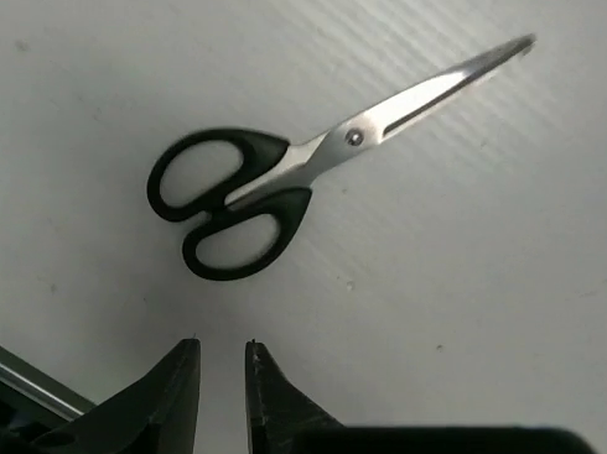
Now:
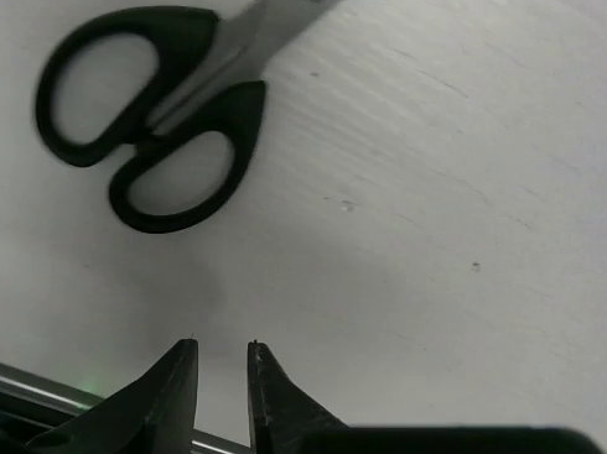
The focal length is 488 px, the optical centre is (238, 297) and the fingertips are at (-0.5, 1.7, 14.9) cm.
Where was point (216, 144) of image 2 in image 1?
[268, 224]
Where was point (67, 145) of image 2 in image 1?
[165, 205]
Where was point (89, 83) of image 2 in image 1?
[191, 168]
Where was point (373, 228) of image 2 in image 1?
[368, 305]
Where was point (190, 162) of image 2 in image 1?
[246, 233]
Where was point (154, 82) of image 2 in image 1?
[235, 175]
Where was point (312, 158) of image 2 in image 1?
[334, 248]
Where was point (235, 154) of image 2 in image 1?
[280, 234]
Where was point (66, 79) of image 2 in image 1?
[177, 163]
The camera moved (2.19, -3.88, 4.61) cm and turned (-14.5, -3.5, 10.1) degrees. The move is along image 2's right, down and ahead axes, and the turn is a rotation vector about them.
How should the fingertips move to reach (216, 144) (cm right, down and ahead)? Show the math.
Match in image 1: (268, 224)
Lens distortion: small
With the camera's turn undone = (268, 224) rotated by (14.5, 3.5, -10.1) degrees = (276, 82)
Shift in y = 82 - 144 = -62 px
Pixels from centre = 82 - 297 = -215 px
Depth = (focal length * move down - pixels from centre * move ahead) / shift = (488 * (-3.88) - (-215) * 4.61) / (-62) = (-1893.44 - (-991.15)) / (-62) = -902.29 / (-62) = 14.6 cm
Right of the camera = (x - centre x) * depth / focal length = (216 - 238) * 14.6 / 488 = -0.7 cm
Down from the camera = (y - centre y) * depth / focal length = (144 - 297) * 14.6 / 488 = -4.6 cm
Offset = (right, down, depth) - fingertips = (-0.7, -4.6, 14.6) - (-0.5, 1.7, 14.9) = (-0.2, -6.3, -0.3) cm
Would the fingertips close on that exact spot? no
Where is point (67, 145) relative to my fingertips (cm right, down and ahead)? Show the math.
Match in image 1: (165, 205)
Lens distortion: small
With the camera's turn undone = (165, 205) rotated by (14.5, 3.5, -10.1) degrees = (163, 83)
Shift in x = 163 - 67 = 96 px
Pixels from centre = 163 - 238 = -75 px
Depth = (focal length * move right - pixels from centre * move ahead) / shift = (488 * 2.19 - (-75) * 4.61) / 96 = (1068.72 - (-345.75)) / 96 = 1414.47 / 96 = 14.7 cm
Right of the camera = (x - centre x) * depth / focal length = (67 - 238) * 14.7 / 488 = -5.2 cm
Down from the camera = (y - centre y) * depth / focal length = (145 - 297) * 14.7 / 488 = -4.6 cm
Offset = (right, down, depth) - fingertips = (-5.2, -4.6, 14.7) - (-0.5, 1.7, 14.9) = (-4.7, -6.3, -0.2) cm
Would the fingertips close on that exact spot? no
